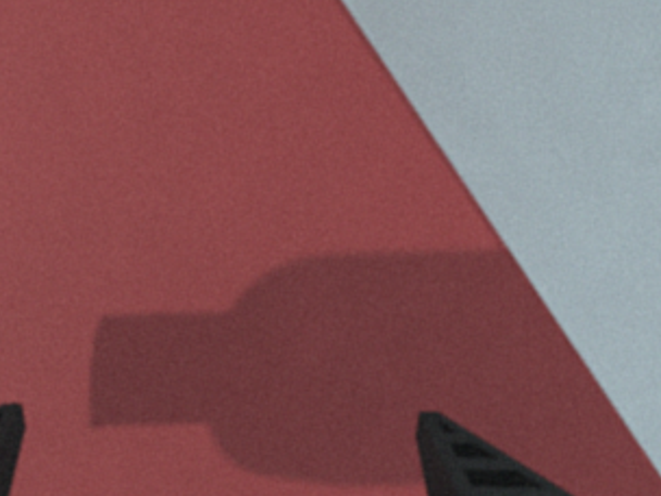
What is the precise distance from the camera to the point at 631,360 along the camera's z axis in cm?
122.1

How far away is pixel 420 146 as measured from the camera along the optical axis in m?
0.194

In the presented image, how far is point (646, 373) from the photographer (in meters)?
1.231

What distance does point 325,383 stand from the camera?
8.07 inches

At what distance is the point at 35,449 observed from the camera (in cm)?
19.4

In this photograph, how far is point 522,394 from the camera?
0.711 feet

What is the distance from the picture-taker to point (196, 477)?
0.672 ft

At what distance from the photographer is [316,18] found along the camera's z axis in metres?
0.181
